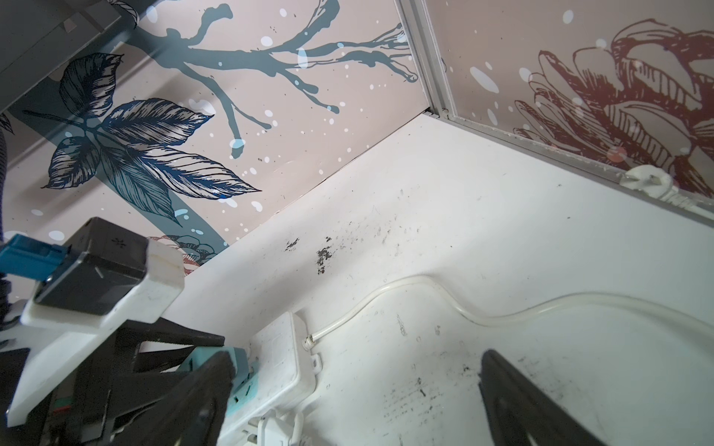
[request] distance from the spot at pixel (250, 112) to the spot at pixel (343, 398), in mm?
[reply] 482 millimeters
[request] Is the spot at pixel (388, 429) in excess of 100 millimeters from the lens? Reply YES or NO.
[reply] YES
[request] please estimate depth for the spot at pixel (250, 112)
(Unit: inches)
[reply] 19.4 inches
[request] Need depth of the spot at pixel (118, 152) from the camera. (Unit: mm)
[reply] 473 millimeters
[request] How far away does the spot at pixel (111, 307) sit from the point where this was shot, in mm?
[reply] 119 millimeters
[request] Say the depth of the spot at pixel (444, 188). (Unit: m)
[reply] 0.329 meters
